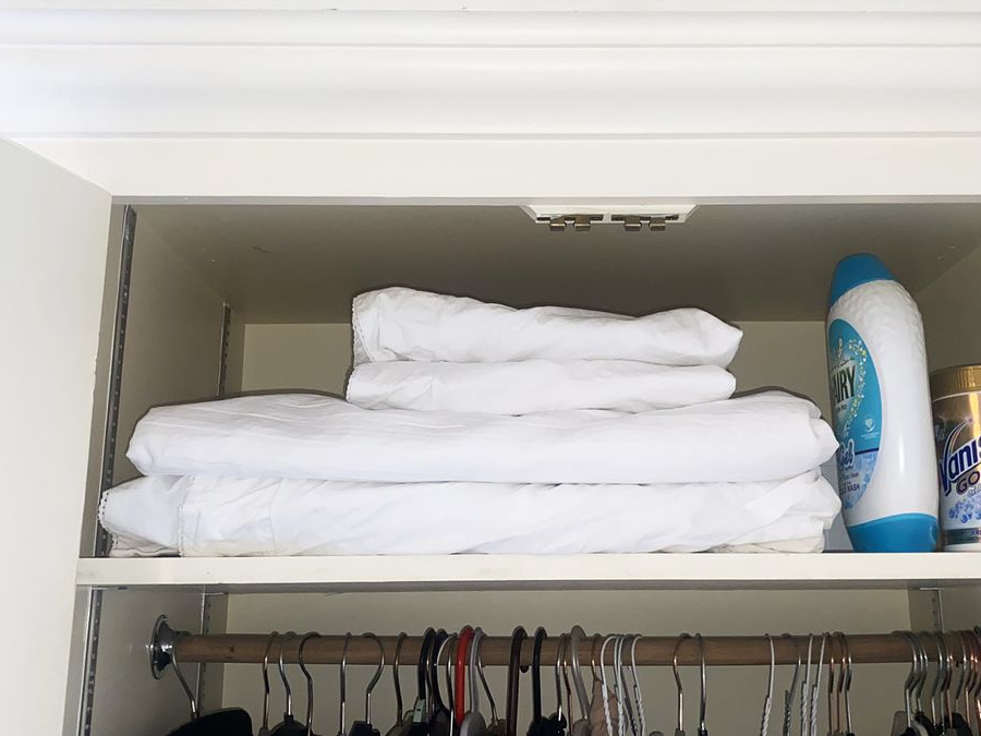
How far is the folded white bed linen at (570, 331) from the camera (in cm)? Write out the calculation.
Edges: (352, 323), (737, 328)
Physical size ≈ 31.3 cm
Apparent size = √((737 − 352)² + (328 − 323)²) = 385 px
Focal length ≈ 960 px
Distance = focal length × physical size ÷ apparent size = 960 × 31.3 ÷ 385 = 78.0 cm
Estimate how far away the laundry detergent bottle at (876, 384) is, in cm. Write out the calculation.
Edges: (866, 253), (894, 553)
Physical size ≈ 24.5 cm
Apparent size = √((894 − 866)² + (553 − 253)²) = 301 px
Distance = focal length × physical size ÷ apparent size = 960 × 24.5 ÷ 301 = 78.1 cm
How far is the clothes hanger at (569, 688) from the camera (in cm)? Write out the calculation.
Edges: (570, 630), (575, 735)
Physical size ≈ 8.9 cm
Apparent size = √((575 − 570)² + (735 − 630)²) = 105 px
Distance = focal length × physical size ÷ apparent size = 960 × 8.9 ÷ 105 = 81.4 cm
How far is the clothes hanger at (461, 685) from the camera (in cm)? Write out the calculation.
Edges: (469, 626), (457, 732)
Physical size ≈ 8.8 cm
Apparent size = √((469 − 457)² + (732 − 626)²) = 107 px
Distance = focal length × physical size ÷ apparent size = 960 × 8.8 ÷ 107 = 79.0 cm
